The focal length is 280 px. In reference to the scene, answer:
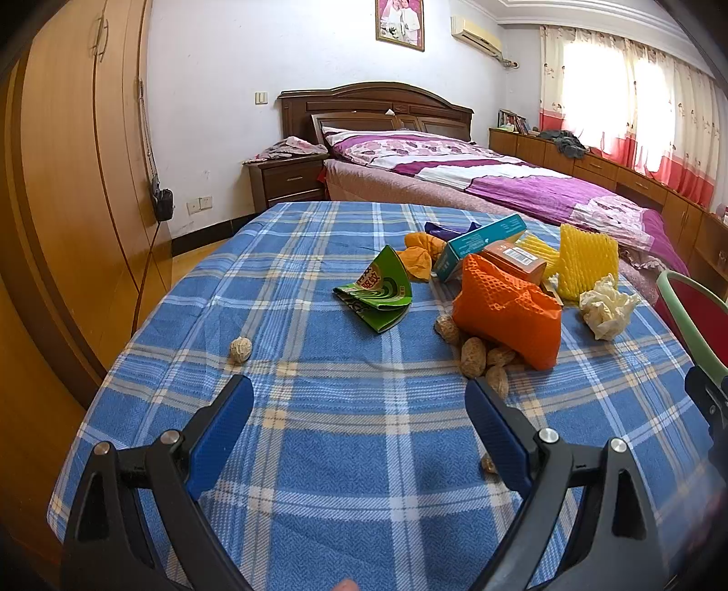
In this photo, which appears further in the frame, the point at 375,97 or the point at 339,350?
the point at 375,97

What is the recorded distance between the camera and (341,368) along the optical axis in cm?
17.1

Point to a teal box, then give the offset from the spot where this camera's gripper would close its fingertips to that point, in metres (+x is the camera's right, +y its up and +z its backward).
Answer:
(477, 245), offset (0.097, 0.081, -0.083)

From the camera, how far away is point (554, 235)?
38.3 centimetres

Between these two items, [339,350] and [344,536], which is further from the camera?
[339,350]

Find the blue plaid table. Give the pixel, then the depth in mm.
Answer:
(318, 436), 132 mm

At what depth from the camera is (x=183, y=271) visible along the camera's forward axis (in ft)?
4.741

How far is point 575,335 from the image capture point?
0.613 feet

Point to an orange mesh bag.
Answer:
(507, 309)

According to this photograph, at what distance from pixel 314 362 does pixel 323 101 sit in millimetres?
2088

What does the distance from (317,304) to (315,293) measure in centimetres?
1.6

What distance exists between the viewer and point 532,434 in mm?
66

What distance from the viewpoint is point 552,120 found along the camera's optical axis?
2.190 m

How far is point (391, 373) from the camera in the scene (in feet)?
0.550

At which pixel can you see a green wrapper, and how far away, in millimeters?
[379,295], 220 millimeters

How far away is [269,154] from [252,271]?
1559 mm

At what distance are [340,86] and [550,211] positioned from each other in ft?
5.914

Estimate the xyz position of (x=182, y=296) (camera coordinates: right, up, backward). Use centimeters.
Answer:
(-17.1, 0.4, -23.0)

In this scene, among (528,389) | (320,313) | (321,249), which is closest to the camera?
(528,389)

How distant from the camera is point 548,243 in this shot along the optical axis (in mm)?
348

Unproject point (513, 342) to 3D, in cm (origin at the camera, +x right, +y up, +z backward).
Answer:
(9.4, -2.5, -15.3)
